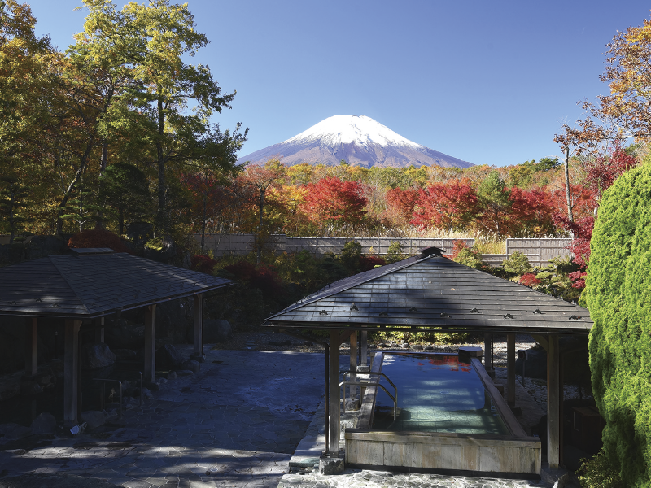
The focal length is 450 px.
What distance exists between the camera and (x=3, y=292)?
821cm

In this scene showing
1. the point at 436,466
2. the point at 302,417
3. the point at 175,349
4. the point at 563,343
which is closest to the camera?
the point at 436,466

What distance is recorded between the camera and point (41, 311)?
24.5ft

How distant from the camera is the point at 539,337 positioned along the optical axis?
6.81 meters

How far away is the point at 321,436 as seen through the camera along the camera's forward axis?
7.75 m

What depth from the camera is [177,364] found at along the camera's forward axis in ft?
40.9

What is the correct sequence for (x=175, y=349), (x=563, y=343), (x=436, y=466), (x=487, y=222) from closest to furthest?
(x=436, y=466)
(x=563, y=343)
(x=175, y=349)
(x=487, y=222)

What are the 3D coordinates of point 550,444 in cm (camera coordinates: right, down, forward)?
(313, 279, 644)

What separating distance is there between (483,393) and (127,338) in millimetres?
10910

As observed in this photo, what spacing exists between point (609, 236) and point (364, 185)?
3565 cm

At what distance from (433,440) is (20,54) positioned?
2630 cm

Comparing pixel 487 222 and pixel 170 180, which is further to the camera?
pixel 487 222

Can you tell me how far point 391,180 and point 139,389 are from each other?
39.0m

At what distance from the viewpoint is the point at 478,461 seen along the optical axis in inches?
246

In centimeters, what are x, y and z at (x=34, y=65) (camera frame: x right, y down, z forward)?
(-1415, -869, 2152)

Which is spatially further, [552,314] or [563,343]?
[563,343]

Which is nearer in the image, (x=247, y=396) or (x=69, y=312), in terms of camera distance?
(x=69, y=312)

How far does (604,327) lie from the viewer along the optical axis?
5602 millimetres

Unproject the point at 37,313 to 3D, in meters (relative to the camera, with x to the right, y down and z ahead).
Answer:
(-4.84, 1.17, 7.45)

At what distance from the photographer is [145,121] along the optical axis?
1963 centimetres

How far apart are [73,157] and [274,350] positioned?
58.8 ft

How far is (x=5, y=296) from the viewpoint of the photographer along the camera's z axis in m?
8.02

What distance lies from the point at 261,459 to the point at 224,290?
1258 centimetres
